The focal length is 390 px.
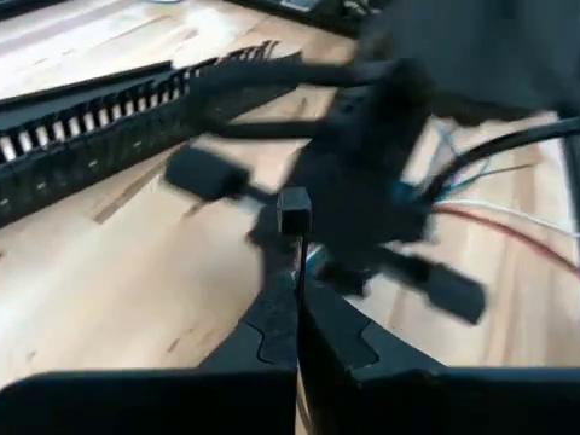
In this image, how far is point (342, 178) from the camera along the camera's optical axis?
0.19 m

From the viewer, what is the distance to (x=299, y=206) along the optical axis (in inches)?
3.54

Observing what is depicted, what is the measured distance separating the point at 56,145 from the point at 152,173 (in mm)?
85

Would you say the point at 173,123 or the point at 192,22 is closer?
the point at 173,123

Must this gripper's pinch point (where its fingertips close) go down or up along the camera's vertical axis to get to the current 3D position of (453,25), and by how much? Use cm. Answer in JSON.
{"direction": "up", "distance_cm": 9.4}

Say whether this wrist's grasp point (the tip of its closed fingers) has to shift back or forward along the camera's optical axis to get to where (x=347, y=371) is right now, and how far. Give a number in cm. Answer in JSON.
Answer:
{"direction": "back", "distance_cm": 4.9}

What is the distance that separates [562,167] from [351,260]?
0.40 m

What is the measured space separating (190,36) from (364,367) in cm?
58.9

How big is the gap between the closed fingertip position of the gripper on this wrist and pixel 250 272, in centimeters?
18.5

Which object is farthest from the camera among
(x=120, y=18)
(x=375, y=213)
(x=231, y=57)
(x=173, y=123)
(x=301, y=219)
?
(x=120, y=18)

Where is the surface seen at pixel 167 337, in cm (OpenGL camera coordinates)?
(-7.8, -7.6, -24.2)

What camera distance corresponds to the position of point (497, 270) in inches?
13.60

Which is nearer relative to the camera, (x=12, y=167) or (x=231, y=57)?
(x=12, y=167)

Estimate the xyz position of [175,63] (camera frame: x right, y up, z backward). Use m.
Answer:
(-0.147, 0.198, -0.492)

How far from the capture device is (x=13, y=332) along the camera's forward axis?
0.727 ft

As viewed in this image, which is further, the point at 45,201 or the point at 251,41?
the point at 251,41

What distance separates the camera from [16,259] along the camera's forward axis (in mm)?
257

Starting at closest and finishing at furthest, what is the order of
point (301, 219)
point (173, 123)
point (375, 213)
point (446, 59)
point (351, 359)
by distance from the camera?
point (351, 359), point (301, 219), point (446, 59), point (375, 213), point (173, 123)

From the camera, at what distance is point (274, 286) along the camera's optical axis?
0.09 metres

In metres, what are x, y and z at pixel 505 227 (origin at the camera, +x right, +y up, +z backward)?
(0.200, -0.010, -0.379)

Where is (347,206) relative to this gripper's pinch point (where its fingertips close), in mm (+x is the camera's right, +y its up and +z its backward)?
(25, 26, -80)

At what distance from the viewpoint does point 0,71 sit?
415mm

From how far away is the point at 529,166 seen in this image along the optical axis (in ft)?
1.51

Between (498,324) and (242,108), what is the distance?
1.031ft

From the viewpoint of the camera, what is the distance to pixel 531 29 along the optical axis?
15.3 centimetres

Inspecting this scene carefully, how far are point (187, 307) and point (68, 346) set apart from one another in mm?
75

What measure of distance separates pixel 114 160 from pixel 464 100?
271mm
